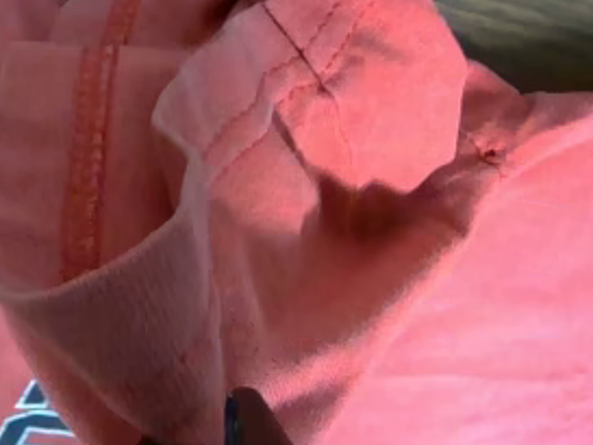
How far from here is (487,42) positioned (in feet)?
0.770

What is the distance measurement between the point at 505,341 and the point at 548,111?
8.4 centimetres

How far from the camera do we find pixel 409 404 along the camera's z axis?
0.846 feet

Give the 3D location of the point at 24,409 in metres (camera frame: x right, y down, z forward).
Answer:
(-0.078, 0.054, 0.199)

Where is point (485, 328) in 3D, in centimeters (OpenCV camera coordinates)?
(6.5, 3.7, 26.0)

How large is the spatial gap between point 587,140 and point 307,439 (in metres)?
0.136

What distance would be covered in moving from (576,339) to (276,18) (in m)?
0.181

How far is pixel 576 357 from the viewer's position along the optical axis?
28.3 centimetres

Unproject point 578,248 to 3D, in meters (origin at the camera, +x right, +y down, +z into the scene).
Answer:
(0.100, 0.009, 0.267)

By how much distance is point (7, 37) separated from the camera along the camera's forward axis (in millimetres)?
166

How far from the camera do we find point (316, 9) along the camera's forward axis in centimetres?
17.4

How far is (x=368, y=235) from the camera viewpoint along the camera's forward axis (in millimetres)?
215

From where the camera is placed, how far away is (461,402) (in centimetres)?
26.7

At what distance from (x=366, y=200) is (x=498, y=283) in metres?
0.072

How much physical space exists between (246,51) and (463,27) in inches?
3.68

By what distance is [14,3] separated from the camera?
0.166m

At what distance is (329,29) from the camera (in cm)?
17.9
